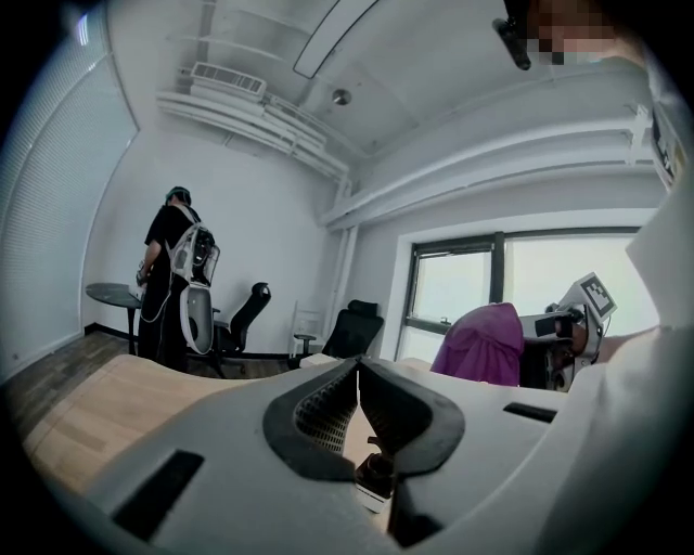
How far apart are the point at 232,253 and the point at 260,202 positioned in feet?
2.349

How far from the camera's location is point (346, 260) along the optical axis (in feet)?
6.569

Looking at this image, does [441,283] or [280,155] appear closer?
[441,283]

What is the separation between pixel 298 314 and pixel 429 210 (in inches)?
76.03

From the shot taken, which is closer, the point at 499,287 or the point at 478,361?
the point at 478,361

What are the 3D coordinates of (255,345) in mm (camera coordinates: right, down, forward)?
(-1181, 817, 1748)

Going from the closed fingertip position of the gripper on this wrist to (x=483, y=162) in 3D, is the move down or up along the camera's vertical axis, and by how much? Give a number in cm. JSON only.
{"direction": "up", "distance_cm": 79.4}

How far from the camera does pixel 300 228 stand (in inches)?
82.48

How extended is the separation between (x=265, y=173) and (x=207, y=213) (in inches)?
34.33

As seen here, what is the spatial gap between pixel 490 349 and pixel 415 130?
7.810ft

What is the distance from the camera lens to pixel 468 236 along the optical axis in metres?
1.306

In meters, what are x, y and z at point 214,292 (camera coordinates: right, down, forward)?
(-1.516, 0.152, 1.486)

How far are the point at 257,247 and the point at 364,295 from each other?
1.395m

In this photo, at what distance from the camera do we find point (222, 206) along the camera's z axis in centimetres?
150.8

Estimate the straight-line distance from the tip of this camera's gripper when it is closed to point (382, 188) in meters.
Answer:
1.418

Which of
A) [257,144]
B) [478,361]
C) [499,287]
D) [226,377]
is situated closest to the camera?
[478,361]

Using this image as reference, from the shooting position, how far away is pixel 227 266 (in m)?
1.573

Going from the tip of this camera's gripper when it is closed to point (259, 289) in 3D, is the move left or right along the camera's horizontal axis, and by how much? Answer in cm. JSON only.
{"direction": "left", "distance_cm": 95.3}

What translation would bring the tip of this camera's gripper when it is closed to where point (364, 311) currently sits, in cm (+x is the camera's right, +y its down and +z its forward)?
(12.4, 29.8, 158.7)

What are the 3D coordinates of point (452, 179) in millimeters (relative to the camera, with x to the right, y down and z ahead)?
(699, -692, 937)

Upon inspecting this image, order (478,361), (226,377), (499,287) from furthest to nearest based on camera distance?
(226,377)
(499,287)
(478,361)

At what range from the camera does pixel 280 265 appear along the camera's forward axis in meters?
1.948

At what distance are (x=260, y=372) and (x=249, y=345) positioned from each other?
0.382 metres

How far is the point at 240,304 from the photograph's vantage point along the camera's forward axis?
1.661 metres

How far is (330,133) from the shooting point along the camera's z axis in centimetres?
169.2

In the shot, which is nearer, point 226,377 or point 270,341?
point 226,377

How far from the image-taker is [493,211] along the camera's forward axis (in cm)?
93.3
